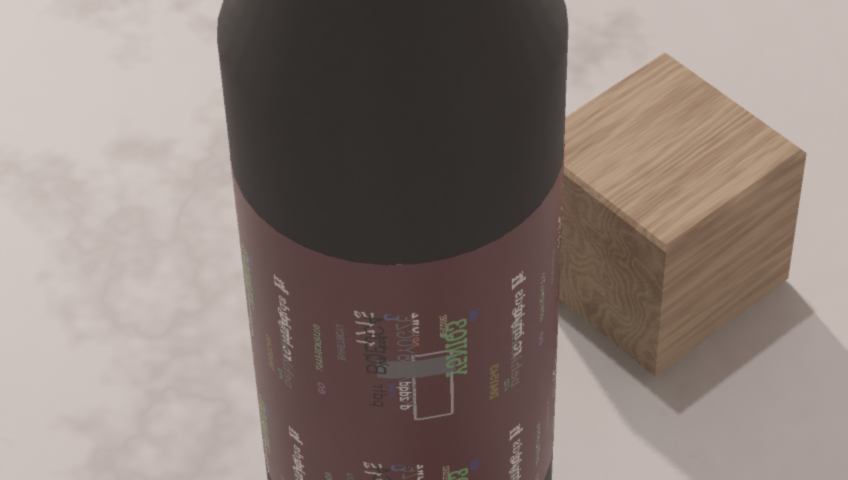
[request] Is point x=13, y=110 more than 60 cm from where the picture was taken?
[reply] yes
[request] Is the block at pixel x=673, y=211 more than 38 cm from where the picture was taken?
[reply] yes
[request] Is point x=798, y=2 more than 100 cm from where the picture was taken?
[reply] no
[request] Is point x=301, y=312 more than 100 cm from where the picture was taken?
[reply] no
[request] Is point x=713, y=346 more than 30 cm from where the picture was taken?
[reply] yes
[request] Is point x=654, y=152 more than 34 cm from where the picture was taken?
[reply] yes
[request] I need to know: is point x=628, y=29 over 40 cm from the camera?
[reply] yes
